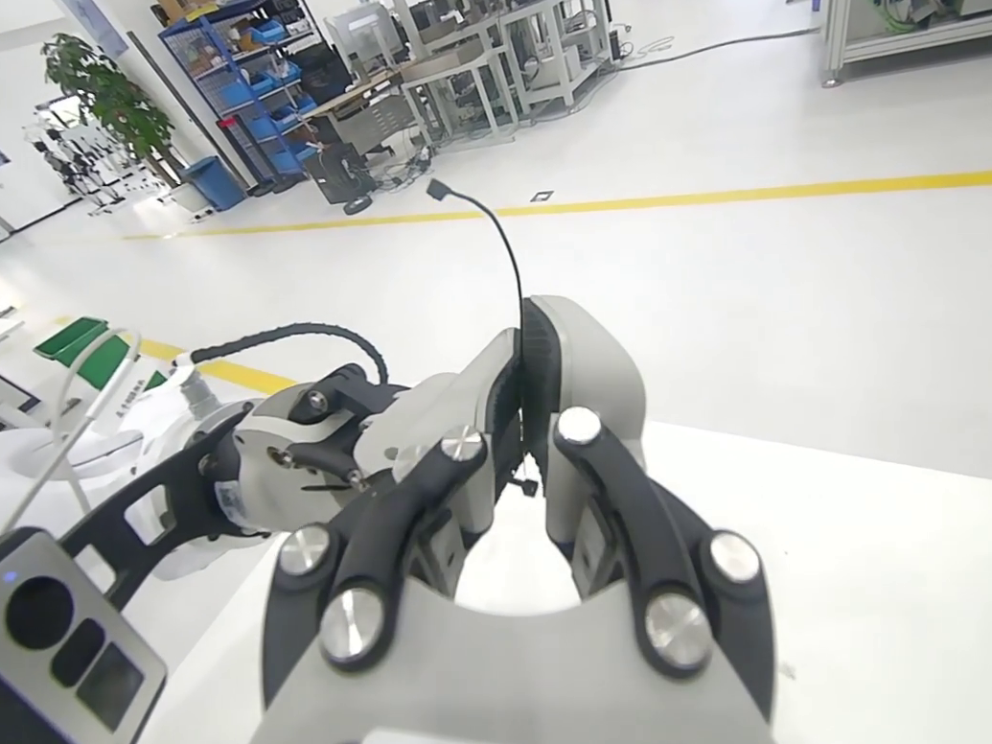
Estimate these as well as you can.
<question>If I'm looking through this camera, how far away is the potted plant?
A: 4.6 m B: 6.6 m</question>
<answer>A</answer>
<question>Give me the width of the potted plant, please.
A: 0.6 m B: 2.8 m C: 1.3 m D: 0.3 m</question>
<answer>A</answer>
